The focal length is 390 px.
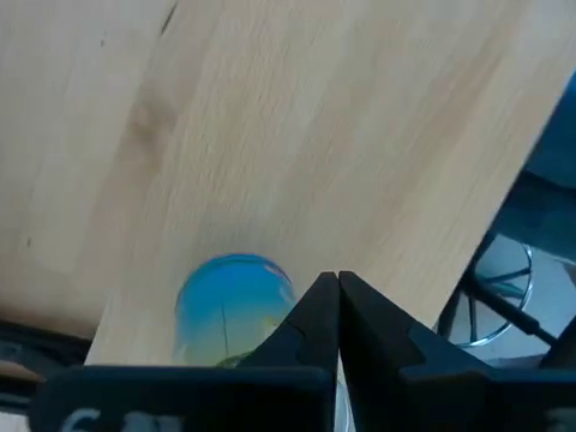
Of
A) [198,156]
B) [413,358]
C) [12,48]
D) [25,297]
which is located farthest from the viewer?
[25,297]

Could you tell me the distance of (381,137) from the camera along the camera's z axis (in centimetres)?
21.1

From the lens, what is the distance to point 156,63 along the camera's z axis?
12.17 inches

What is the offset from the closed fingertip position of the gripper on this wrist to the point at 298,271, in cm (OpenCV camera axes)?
(-0.7, 1.2, 11.3)

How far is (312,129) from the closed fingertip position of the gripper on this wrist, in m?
0.113

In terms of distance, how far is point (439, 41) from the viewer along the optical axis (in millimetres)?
203

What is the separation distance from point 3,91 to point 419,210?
12.22 inches

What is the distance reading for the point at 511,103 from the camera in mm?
223

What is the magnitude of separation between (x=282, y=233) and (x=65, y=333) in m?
0.262

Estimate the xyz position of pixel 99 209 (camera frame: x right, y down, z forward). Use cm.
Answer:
(-16.0, -0.5, 33.0)

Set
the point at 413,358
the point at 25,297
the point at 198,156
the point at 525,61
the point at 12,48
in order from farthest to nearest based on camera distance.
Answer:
the point at 25,297 → the point at 12,48 → the point at 525,61 → the point at 198,156 → the point at 413,358

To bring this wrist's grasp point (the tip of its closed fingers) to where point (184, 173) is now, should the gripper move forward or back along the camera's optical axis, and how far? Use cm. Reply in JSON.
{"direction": "forward", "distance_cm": 8.4}

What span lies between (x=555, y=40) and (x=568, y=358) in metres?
0.750

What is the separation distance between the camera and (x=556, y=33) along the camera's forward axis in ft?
0.711

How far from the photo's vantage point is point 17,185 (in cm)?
31.2

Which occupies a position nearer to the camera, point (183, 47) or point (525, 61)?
point (525, 61)

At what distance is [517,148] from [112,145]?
296mm

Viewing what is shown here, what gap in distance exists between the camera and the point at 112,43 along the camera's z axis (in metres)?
0.299

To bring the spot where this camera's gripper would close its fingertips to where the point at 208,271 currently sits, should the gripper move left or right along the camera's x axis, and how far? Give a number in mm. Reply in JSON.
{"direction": "left", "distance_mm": 55}

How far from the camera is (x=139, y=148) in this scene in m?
0.324

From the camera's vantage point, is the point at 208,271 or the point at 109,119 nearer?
the point at 208,271

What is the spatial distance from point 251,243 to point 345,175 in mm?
63

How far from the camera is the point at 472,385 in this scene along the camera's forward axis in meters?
0.037

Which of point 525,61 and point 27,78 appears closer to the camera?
point 525,61

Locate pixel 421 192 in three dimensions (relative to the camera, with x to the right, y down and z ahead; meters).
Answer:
(0.079, -0.014, 0.226)

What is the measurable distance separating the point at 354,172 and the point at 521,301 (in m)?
1.380

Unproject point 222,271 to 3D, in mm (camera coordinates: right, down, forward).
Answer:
(-34, 29, 203)
